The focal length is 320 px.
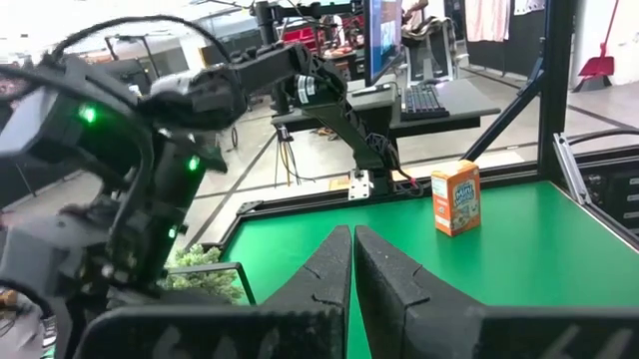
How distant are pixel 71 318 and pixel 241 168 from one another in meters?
3.798

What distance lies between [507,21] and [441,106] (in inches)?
188.15

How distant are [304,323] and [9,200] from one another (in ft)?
19.894

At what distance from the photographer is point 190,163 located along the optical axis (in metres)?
0.267

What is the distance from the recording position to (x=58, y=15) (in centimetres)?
455.8

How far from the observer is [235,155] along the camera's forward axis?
4.464 m

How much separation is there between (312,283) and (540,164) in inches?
31.18

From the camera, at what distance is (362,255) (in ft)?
0.282

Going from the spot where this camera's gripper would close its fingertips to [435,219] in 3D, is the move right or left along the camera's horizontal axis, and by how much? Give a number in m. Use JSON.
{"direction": "right", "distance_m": 0.210}

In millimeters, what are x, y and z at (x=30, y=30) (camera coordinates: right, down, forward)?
(-4163, -2175, 4575)

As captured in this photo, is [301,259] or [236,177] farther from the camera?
[236,177]

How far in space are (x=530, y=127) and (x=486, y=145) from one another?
3.040 metres

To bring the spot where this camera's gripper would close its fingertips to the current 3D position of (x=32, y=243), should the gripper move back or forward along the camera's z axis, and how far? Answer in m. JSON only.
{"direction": "forward", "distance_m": 0.078}

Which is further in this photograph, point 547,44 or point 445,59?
point 445,59

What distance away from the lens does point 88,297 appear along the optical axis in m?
0.221

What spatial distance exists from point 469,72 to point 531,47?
1.000 meters

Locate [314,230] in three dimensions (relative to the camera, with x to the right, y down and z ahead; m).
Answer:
(-0.019, 0.107, 0.721)

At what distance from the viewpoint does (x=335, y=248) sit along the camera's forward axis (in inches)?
3.35

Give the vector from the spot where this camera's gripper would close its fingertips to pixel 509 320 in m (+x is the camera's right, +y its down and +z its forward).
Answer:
(0.010, -0.004, -0.074)

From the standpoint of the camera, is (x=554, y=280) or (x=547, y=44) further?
(x=547, y=44)

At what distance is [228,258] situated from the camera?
69.2 cm

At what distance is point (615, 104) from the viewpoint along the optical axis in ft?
10.577

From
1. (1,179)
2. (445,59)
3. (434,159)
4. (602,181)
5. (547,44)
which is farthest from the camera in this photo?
(1,179)

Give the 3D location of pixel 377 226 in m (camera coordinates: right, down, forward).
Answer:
(0.117, 0.093, 0.685)

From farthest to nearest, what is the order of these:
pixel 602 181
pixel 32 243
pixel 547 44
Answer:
pixel 602 181
pixel 547 44
pixel 32 243

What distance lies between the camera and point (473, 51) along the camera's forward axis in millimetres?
5346

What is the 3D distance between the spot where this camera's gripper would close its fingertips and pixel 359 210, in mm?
654
